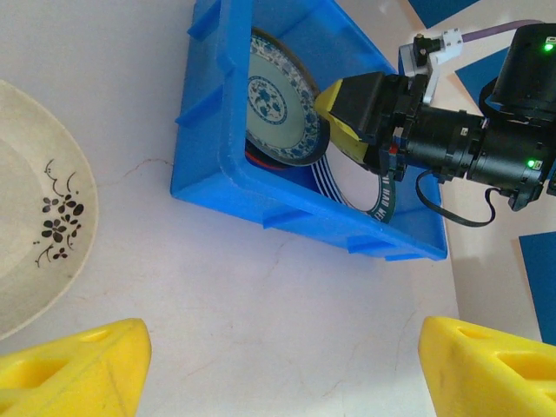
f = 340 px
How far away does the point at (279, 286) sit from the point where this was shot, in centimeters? around 34.0 centimeters
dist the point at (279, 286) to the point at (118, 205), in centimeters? around 17.1 centimeters
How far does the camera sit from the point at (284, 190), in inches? around 8.8 inches
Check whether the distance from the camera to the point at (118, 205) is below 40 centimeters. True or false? true
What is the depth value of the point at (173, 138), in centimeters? around 28.7 centimeters
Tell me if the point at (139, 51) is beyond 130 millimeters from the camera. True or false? true
